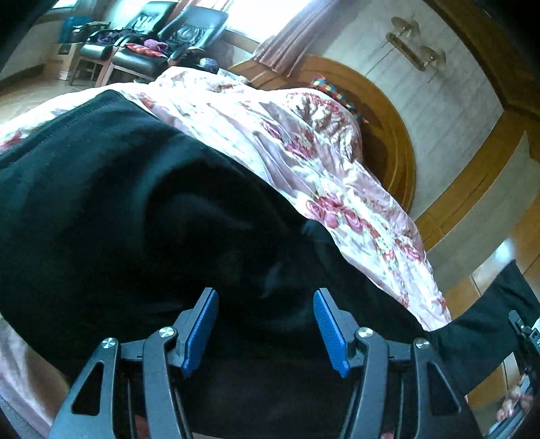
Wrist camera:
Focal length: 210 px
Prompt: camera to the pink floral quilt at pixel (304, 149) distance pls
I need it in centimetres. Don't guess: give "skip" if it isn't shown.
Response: 58.1 cm

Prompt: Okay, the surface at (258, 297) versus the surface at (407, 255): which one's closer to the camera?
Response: The surface at (258, 297)

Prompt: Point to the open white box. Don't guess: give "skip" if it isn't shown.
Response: skip

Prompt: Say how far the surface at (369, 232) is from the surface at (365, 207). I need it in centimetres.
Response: 14.7 cm

